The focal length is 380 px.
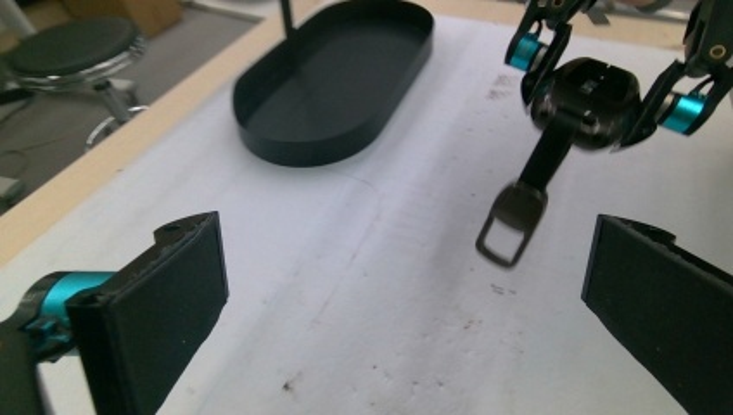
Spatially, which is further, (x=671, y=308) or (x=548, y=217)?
(x=548, y=217)

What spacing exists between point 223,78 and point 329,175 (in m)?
0.24

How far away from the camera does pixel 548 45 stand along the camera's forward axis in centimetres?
17.5

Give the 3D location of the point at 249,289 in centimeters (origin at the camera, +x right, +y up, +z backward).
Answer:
(-8.2, -5.7, -26.3)

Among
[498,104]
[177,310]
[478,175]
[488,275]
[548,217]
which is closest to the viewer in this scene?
[177,310]

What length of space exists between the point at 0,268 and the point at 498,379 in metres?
0.37

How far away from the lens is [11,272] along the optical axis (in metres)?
0.28

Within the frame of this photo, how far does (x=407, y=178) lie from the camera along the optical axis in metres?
0.32

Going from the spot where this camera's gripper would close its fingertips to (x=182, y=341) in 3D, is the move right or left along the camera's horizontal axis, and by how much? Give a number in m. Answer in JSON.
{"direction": "left", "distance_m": 0.044}

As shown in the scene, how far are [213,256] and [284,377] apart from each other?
0.17 metres

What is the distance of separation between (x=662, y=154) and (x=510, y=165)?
0.436 ft

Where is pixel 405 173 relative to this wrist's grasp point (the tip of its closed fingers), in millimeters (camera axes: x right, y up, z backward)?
(24, 37, -211)

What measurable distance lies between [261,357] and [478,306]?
0.14 meters

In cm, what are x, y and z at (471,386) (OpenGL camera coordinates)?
(6.0, -10.3, -21.5)

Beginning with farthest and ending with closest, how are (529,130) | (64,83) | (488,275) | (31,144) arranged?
1. (31,144)
2. (64,83)
3. (529,130)
4. (488,275)

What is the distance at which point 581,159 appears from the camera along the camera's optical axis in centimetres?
32.5

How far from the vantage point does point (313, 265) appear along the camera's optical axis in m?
0.27

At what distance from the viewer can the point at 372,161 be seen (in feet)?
1.10

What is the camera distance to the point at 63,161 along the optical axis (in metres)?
1.38

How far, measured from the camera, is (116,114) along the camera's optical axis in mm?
1127

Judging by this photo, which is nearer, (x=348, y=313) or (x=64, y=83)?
(x=348, y=313)

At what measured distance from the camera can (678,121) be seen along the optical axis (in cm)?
15.7

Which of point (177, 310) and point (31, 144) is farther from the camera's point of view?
point (31, 144)

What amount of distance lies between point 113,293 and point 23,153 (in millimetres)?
1881

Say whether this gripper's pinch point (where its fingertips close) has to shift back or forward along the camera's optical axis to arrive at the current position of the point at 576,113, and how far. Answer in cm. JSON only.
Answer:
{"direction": "forward", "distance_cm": 3.9}

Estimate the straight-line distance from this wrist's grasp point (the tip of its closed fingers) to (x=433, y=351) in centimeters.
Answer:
14.4

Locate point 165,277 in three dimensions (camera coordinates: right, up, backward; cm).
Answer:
(-3.5, -1.2, -6.5)
